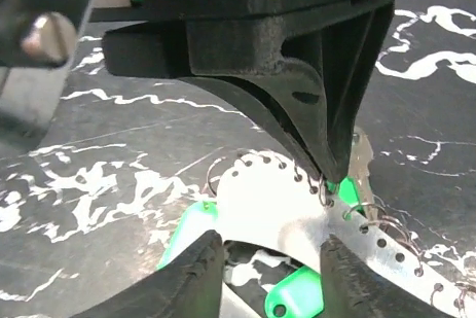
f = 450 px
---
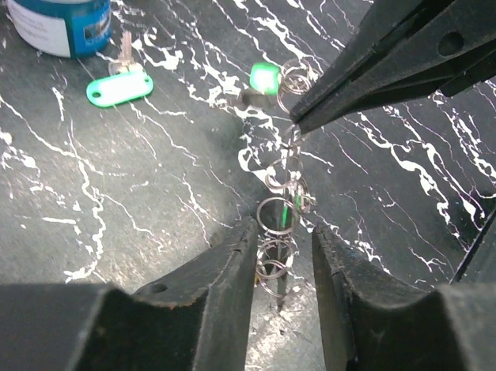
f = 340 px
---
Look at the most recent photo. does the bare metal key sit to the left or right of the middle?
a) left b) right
a)
